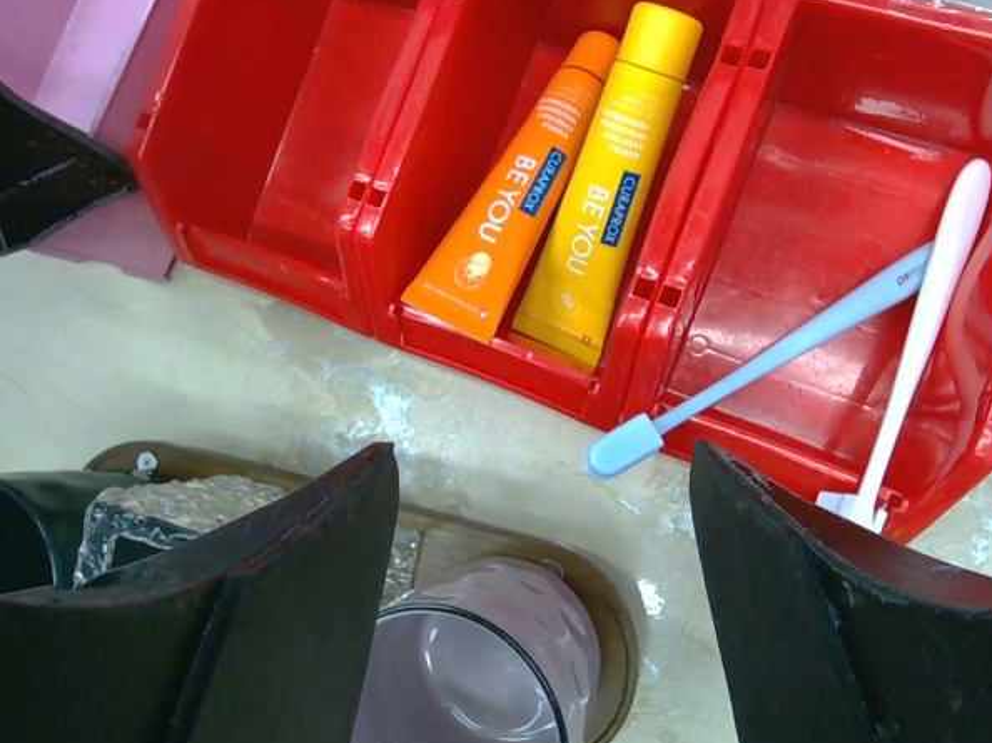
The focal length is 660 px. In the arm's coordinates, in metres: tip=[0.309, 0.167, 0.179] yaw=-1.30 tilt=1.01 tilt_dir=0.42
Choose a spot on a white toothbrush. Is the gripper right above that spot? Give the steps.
White toothbrush: at (966, 204)
Going straight down, the gripper lands at: (614, 456)
Gap right in the picture ≈ 0.144 m
Gap up in the picture ≈ 0.102 m
Picture right, in the arm's axes = (cos(yaw), sin(yaw)) = (cos(-1.30), sin(-1.30)) = (0.267, -0.964)
Picture up, in the arm's axes = (-sin(yaw), cos(yaw)) = (0.964, 0.267)
Move = gap right × picture right + gap up × picture up = 0.144 × (0.267, -0.964) + 0.102 × (0.964, 0.267) = (0.137, -0.112) m
New position = tip + move = (0.309, 0.167) + (0.137, -0.112) = (0.446, 0.055) m
Distance to move = √(0.137² + (-0.112)²) = 0.177 m
Lined up (within 0.02 m)? 0.177 ≥ 0.02, so no
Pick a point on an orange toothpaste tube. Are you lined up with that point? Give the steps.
Orange toothpaste tube: at (465, 284)
Going straight down, the gripper lands at: (614, 456)
Gap right in the picture ≈ -0.057 m
Gap up in the picture ≈ 0.070 m
Picture right, in the arm's axes = (cos(yaw), sin(yaw)) = (cos(-1.30), sin(-1.30)) = (0.267, -0.964)
Picture up, in the arm's axes = (-sin(yaw), cos(yaw)) = (0.964, 0.267)
Move = gap right × picture right + gap up × picture up = -0.057 × (0.267, -0.964) + 0.070 × (0.964, 0.267) = (0.052, 0.074) m
New position = tip + move = (0.309, 0.167) + (0.052, 0.074) = (0.361, 0.241) m
Distance to move = √(0.052² + 0.074²) = 0.090 m
Lined up (within 0.02 m)? 0.090 ≥ 0.02, so no
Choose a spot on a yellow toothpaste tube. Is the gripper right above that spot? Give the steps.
Yellow toothpaste tube: at (565, 309)
Going straight down, the gripper lands at: (614, 456)
Gap right in the picture ≈ -0.023 m
Gap up in the picture ≈ 0.064 m
Picture right, in the arm's axes = (cos(yaw), sin(yaw)) = (cos(-1.30), sin(-1.30)) = (0.267, -0.964)
Picture up, in the arm's axes = (-sin(yaw), cos(yaw)) = (0.964, 0.267)
Move = gap right × picture right + gap up × picture up = -0.023 × (0.267, -0.964) + 0.064 × (0.964, 0.267) = (0.056, 0.039) m
New position = tip + move = (0.309, 0.167) + (0.056, 0.039) = (0.365, 0.206) m
Distance to move = √(0.056² + 0.039²) = 0.068 m
Lined up (within 0.02 m)? 0.068 ≥ 0.02, so no
